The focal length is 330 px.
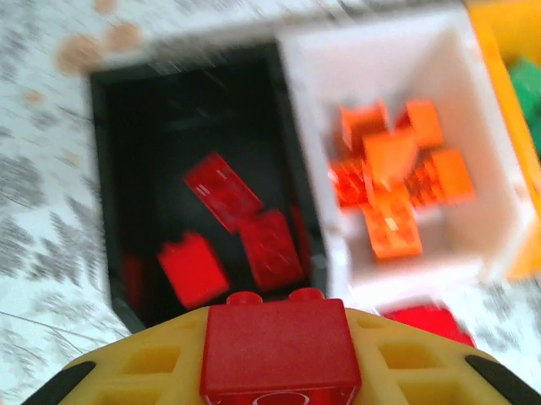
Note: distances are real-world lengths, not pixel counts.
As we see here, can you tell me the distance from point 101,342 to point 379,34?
290 mm

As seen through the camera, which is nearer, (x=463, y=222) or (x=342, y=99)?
(x=463, y=222)

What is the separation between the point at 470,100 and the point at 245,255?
18.5cm

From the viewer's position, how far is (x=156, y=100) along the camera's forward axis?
22.8cm

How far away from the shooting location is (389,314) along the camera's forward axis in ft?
0.73

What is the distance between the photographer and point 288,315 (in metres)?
0.07

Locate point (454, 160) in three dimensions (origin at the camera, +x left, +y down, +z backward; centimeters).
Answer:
(-12.2, -2.8, -22.0)

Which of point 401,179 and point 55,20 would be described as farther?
point 55,20

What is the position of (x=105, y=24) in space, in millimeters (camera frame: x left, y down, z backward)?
(150, -160, -290)

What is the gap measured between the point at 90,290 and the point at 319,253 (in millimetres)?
184

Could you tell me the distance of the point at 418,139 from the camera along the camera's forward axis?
0.778ft

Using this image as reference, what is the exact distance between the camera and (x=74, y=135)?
0.891ft

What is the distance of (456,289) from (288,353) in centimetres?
23.5

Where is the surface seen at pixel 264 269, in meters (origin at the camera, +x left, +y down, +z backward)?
(0.006, 0.046, -0.230)

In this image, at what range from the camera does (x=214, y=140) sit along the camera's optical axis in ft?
0.88

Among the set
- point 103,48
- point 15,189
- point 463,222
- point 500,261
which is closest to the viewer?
point 500,261

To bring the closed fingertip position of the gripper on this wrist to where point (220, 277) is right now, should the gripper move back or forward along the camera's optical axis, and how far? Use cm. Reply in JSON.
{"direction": "forward", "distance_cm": 12.6}

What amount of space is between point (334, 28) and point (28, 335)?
306 millimetres

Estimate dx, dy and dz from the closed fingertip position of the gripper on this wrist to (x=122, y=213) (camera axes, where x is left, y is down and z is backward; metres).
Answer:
(0.090, -0.028, -0.098)

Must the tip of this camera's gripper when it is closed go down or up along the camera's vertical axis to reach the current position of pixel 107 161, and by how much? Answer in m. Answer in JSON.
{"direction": "up", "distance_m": 0.058}

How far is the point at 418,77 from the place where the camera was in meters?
0.26

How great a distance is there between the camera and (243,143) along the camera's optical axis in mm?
268

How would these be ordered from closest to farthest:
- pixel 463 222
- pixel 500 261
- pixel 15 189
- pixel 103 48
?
pixel 500 261 < pixel 463 222 < pixel 15 189 < pixel 103 48

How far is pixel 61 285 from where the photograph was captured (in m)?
0.25

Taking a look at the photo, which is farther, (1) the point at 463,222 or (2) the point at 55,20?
(2) the point at 55,20

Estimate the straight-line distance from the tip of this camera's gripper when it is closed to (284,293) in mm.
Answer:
134

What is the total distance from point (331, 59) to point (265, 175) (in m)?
0.10
